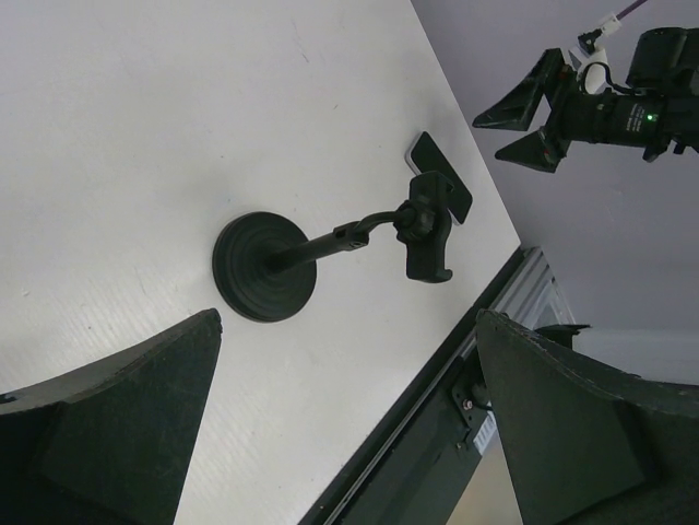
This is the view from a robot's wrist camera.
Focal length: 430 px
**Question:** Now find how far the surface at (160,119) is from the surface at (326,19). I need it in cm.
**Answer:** 28.9cm

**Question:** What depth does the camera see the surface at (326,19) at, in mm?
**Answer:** 559mm

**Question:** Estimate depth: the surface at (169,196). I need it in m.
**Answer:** 0.389m

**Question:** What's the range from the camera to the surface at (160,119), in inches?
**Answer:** 15.5in

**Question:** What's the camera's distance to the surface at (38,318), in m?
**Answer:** 0.311m

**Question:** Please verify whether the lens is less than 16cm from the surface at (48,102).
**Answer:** no

